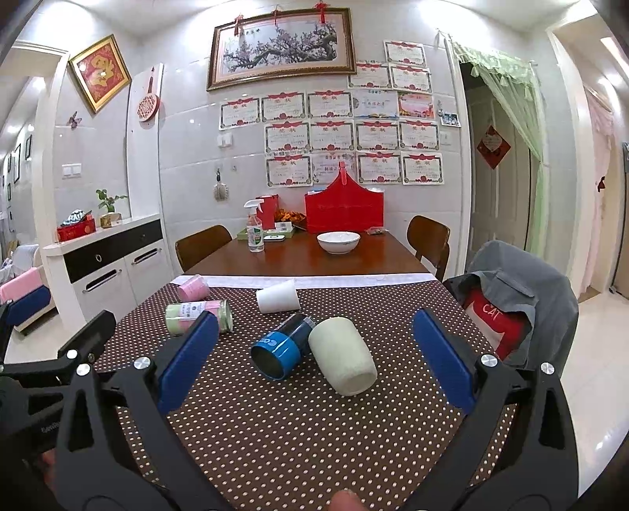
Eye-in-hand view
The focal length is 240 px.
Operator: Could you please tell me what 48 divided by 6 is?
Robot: 48 divided by 6 is 8.
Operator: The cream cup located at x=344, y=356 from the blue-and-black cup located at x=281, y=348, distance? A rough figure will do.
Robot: 0.09 m
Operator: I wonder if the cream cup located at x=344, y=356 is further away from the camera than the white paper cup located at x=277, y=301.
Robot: no
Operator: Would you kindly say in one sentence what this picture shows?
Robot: It shows a home dining area where a two-armed gripper view faces a table with toppled cups and cans, in front of a wall of certificates.
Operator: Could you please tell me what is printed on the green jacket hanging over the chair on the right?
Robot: The jacket there is grey, not green.
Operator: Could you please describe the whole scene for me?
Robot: A dining table with a dotted cloth stands in a bright, tiled room, with several cups and cans lying on their sides on it. Behind it, the wall is covered with rows of certificates below a large framed picture of a blossoming tree. Black gripper arms with blue pads reach in from both sides of the view.
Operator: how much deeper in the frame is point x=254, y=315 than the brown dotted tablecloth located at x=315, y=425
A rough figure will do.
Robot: 0.27 m
